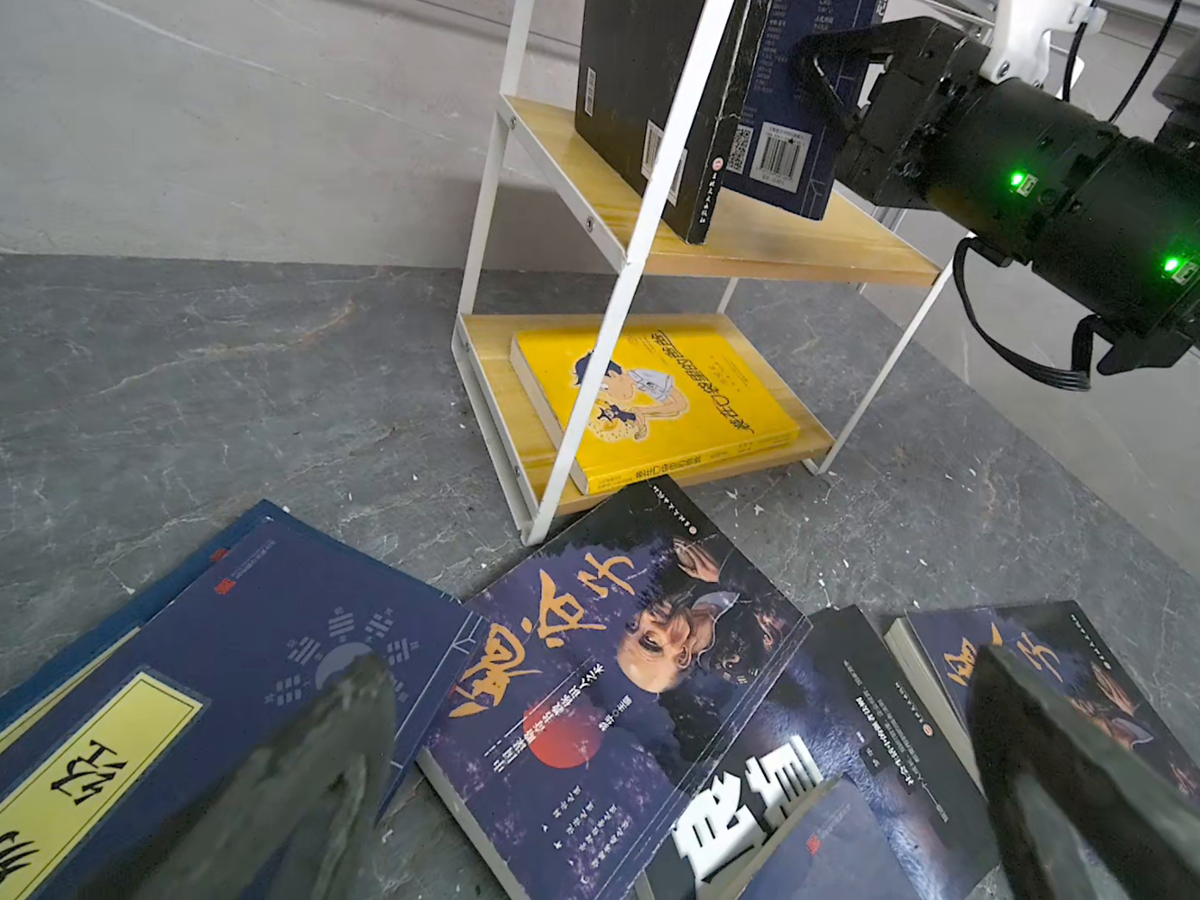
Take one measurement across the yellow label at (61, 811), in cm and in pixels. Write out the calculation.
Real size ≈ 3.1 cm
Edge pixels: (28, 777), (84, 836)
Size in pixels = √((84 - 28)² + (836 - 777)²) = 81 px
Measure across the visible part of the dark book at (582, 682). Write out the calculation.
Real size ≈ 15.0 cm
Edge pixels: (469, 603), (710, 772)
Size in pixels = √((710 - 469)² + (772 - 603)²) = 294 px
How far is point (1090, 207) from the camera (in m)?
0.205
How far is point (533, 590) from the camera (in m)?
0.335
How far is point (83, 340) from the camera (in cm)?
38.1
